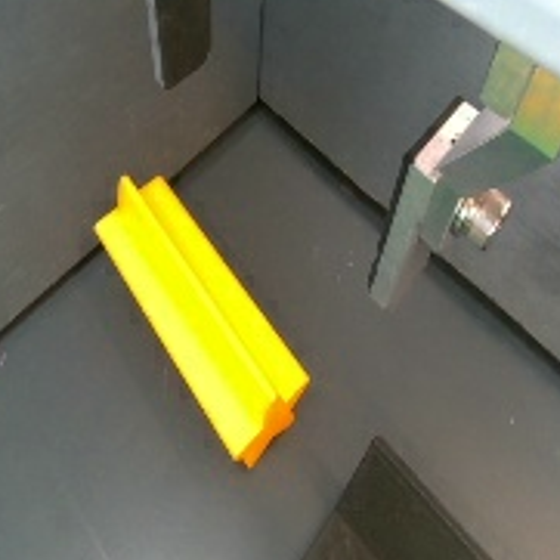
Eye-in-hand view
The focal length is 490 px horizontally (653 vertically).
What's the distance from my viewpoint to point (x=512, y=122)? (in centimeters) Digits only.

9.6

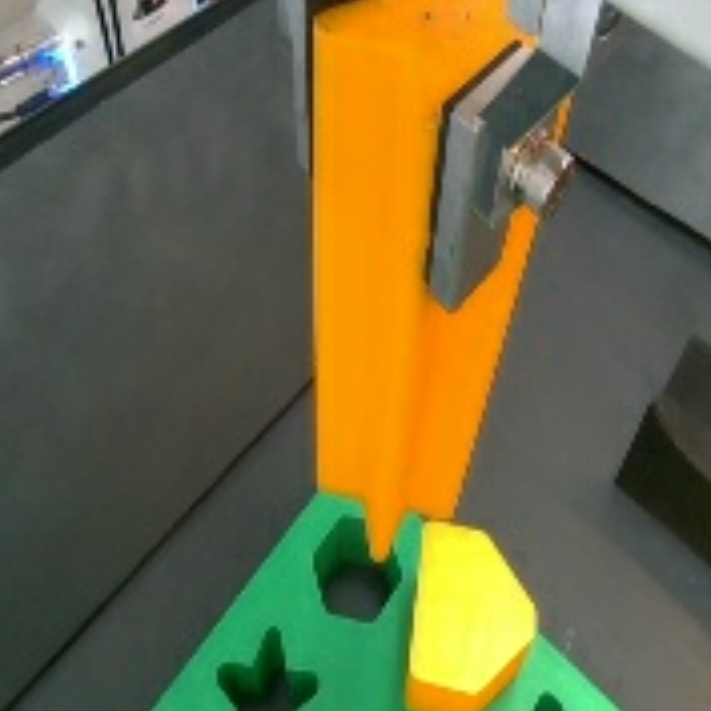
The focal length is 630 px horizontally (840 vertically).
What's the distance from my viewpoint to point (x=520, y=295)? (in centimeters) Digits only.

54.9

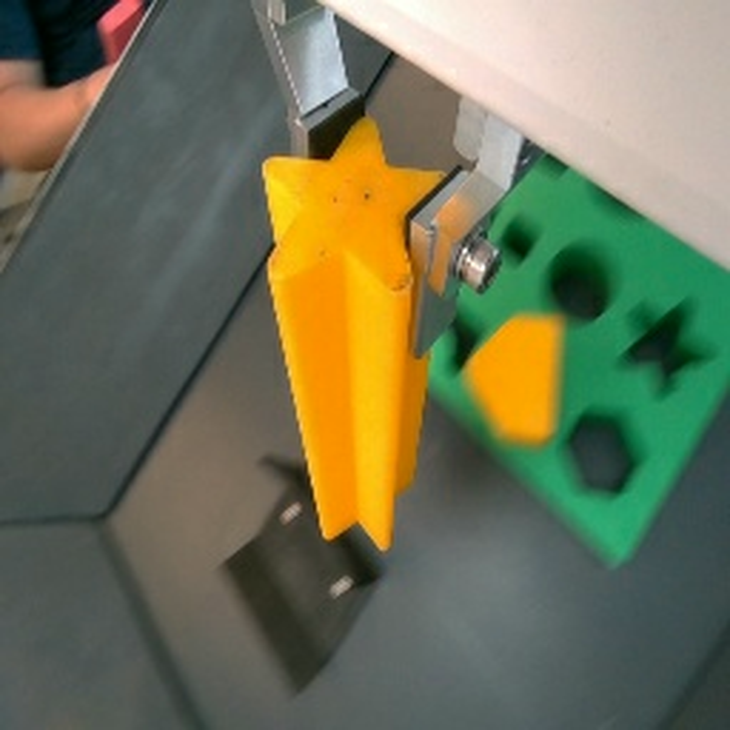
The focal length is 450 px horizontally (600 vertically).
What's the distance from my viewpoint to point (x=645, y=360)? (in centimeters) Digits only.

36.6

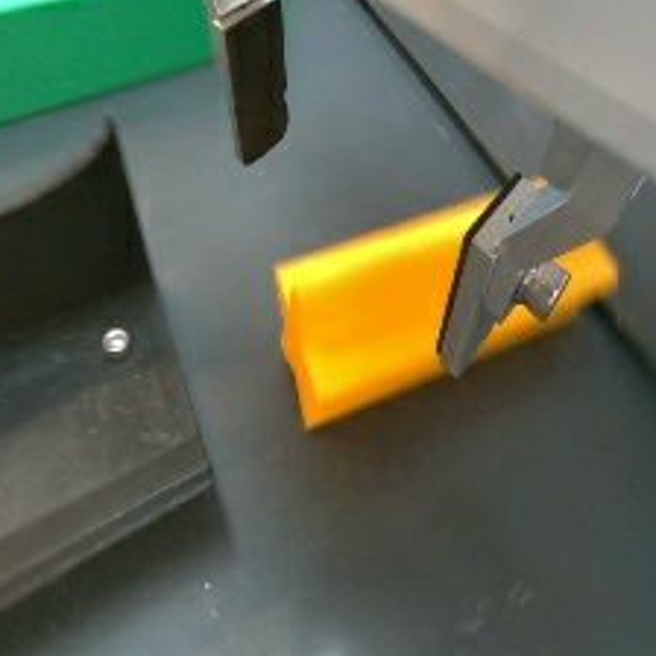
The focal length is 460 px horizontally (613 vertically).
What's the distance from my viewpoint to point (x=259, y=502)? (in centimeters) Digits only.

18.4

